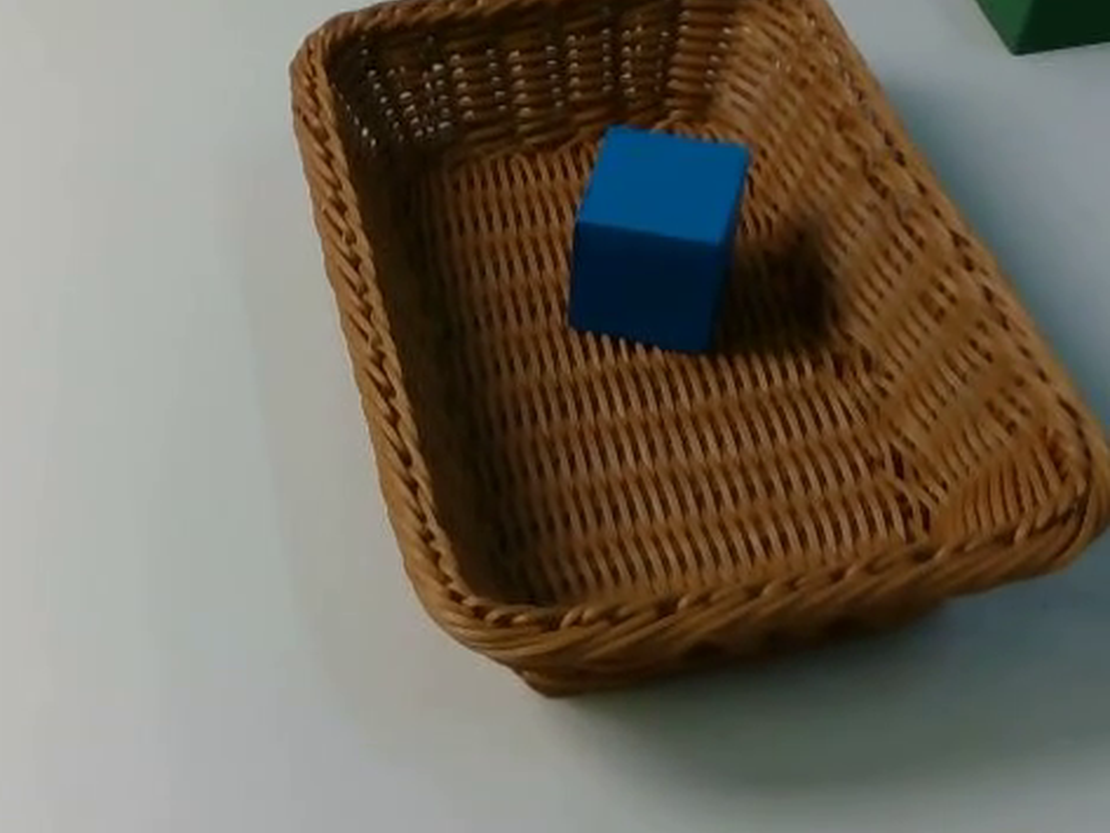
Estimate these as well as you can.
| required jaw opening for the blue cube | 5.0 centimeters |
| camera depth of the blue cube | 47.0 centimeters |
